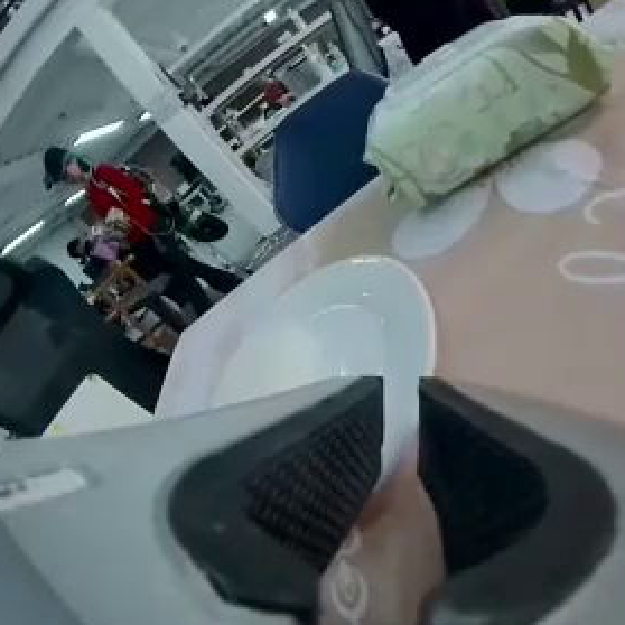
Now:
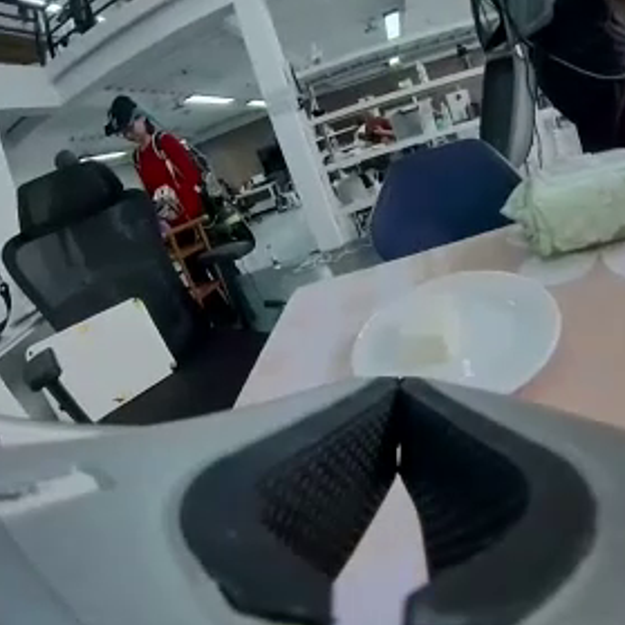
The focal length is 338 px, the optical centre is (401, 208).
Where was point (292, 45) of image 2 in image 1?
[155, 43]
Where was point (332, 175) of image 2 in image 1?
[248, 158]
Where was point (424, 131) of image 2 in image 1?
[320, 78]
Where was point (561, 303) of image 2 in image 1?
[445, 286]
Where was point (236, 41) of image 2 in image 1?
[96, 63]
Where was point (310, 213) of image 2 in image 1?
[241, 204]
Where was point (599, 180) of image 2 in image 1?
[457, 78]
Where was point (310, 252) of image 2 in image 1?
[257, 242]
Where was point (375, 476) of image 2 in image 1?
on the gripper
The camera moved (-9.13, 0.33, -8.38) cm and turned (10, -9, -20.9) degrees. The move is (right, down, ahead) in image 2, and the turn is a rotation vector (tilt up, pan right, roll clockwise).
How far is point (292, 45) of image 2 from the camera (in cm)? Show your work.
In image 1: (155, 43)
Lens distortion: too large to triangulate
Depth by eye ≈ 346.5 cm
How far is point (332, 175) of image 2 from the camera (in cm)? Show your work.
In image 1: (248, 158)
Lens distortion: too large to triangulate
Depth by eye ≈ 303.3 cm
